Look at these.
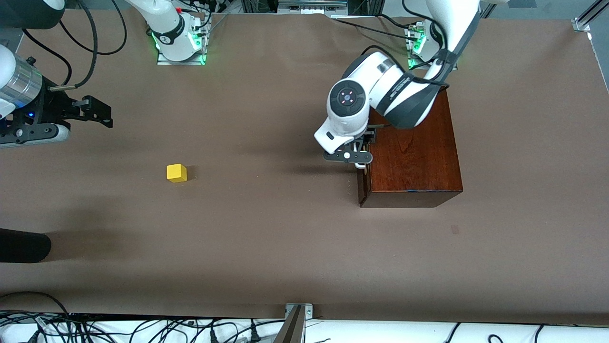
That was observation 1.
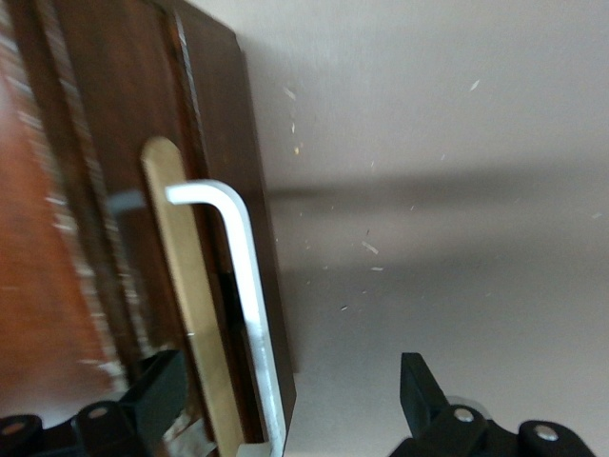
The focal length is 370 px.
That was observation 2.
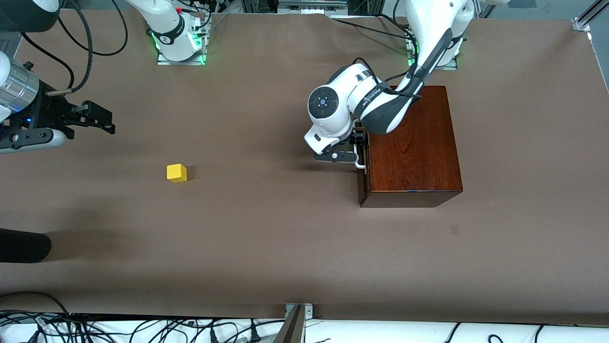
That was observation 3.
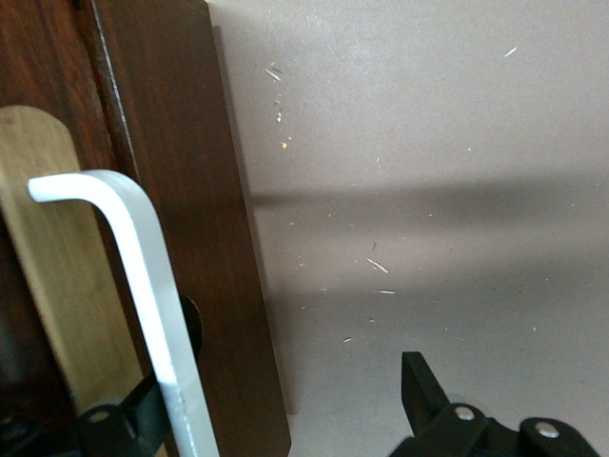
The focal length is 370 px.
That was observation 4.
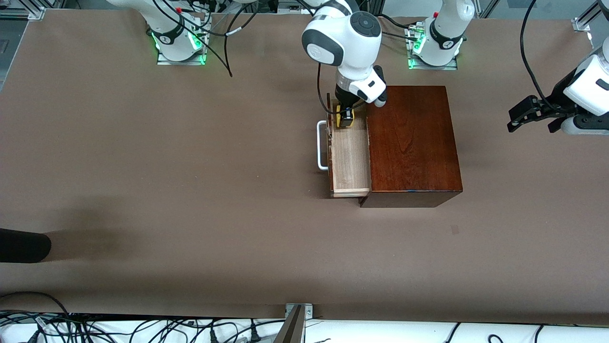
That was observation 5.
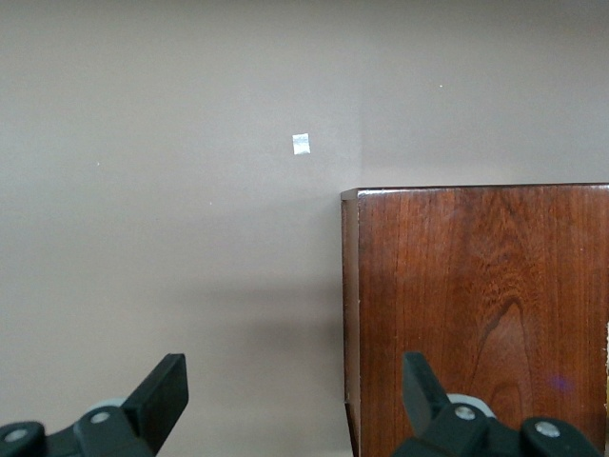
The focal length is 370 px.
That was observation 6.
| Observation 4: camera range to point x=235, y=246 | 23.7 cm |
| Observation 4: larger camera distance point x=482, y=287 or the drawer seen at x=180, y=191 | Point x=482, y=287 |
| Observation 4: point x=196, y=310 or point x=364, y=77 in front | Point x=196, y=310 |
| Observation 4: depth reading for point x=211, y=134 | 21.8 cm |
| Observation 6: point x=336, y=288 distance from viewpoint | 57.6 cm |
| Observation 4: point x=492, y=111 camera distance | 21.2 cm |
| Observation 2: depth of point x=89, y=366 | 12.9 cm |
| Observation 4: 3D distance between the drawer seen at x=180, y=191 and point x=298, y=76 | 10.9 cm |
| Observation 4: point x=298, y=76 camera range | 23.1 cm |
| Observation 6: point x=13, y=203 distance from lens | 56.5 cm |
